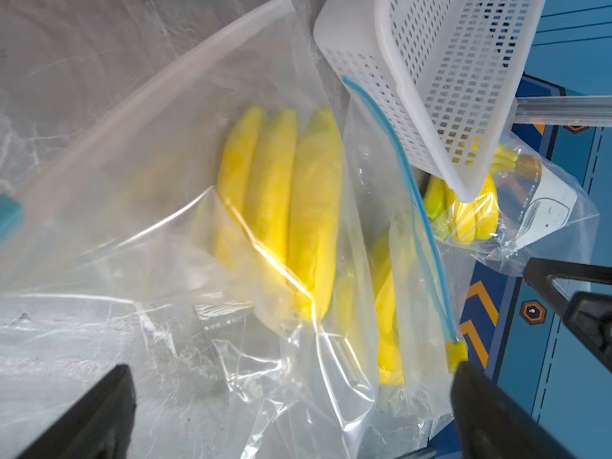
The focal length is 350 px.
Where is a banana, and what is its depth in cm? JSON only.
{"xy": [315, 194], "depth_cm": 24.6}
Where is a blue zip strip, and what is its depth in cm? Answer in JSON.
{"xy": [375, 108], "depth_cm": 33.6}
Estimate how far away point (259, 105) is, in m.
0.30
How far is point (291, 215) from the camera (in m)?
0.25
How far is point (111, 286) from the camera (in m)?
0.24
